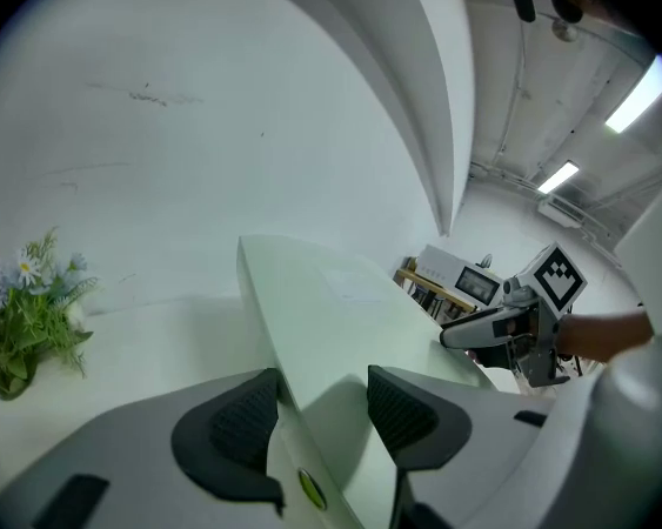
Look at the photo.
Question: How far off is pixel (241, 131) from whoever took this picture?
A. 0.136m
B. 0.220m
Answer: B. 0.220m

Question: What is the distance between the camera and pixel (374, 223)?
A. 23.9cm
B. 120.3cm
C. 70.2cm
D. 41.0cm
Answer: C. 70.2cm

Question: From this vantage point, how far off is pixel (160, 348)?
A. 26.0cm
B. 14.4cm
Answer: B. 14.4cm

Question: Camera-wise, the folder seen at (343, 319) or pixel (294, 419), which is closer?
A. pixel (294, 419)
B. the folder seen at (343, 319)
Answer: A. pixel (294, 419)

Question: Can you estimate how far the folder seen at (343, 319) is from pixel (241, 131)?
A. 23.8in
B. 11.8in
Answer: B. 11.8in

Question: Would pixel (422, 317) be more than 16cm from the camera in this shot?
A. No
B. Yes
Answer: B. Yes

